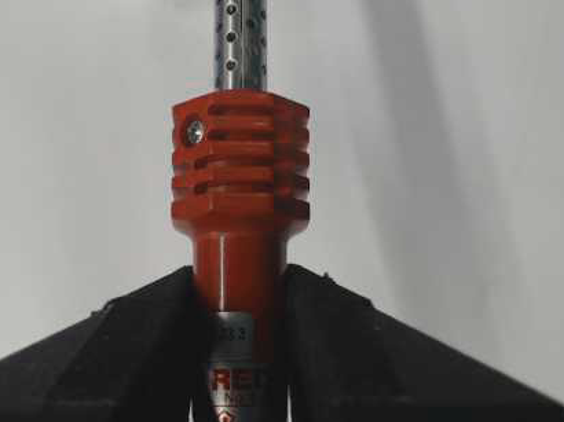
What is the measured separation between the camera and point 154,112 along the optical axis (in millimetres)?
217

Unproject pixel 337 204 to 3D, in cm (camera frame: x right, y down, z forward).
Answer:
(1.3, -0.2, 21.6)

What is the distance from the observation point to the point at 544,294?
21.4 centimetres

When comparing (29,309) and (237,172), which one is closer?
(237,172)

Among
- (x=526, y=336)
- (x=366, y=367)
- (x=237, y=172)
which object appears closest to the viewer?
(x=366, y=367)

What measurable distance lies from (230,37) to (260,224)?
0.034 metres

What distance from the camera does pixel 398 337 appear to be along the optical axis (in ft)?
0.349

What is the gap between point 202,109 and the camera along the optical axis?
0.501 ft

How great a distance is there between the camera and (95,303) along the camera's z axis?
0.217 metres

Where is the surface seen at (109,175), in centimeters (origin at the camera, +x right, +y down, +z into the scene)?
(-4.2, -0.9, 21.7)

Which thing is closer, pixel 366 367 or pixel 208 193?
pixel 366 367

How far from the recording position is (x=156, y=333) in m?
0.109

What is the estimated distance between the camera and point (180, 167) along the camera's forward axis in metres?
0.155

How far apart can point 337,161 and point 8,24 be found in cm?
8.6

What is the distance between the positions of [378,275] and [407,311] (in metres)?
0.011

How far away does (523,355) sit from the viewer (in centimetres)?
21.4

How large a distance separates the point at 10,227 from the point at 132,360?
13.0cm

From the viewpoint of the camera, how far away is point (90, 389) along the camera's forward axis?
0.088 metres

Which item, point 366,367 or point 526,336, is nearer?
point 366,367

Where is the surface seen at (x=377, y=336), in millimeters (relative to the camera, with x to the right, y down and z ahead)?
(11, 15, 107)

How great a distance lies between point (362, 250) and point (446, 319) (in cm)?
2.6

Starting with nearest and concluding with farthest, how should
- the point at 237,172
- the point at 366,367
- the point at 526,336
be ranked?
1. the point at 366,367
2. the point at 237,172
3. the point at 526,336

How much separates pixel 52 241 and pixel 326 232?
0.219 feet
